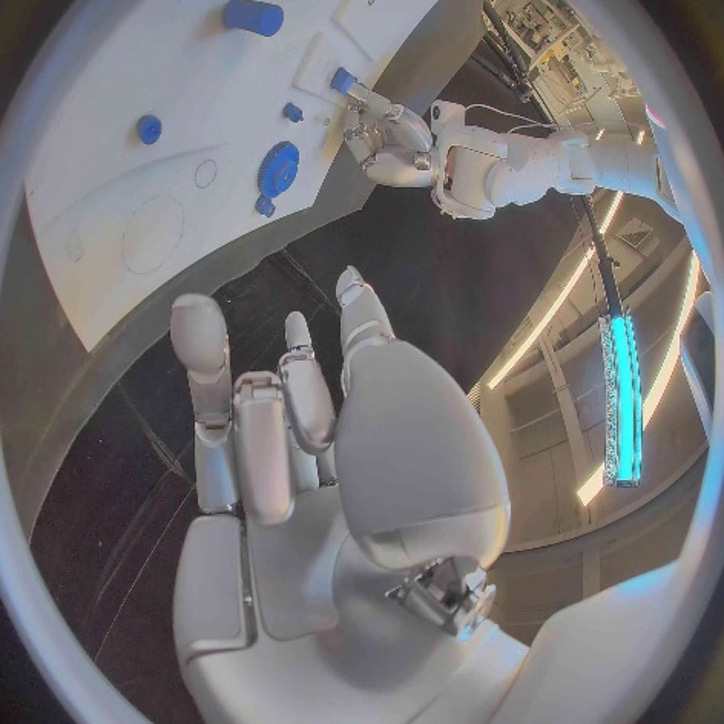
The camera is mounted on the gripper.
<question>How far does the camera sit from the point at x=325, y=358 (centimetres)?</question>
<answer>Roughly 87.6 cm</answer>
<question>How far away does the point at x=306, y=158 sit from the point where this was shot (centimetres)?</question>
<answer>Roughly 23.5 cm</answer>
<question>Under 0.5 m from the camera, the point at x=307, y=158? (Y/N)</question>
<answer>Y</answer>
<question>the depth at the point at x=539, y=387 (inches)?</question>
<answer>Roughly 82.2 in</answer>
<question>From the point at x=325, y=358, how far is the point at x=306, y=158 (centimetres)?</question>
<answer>Roughly 68.2 cm</answer>
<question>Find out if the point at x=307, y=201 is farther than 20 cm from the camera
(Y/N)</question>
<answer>Y</answer>
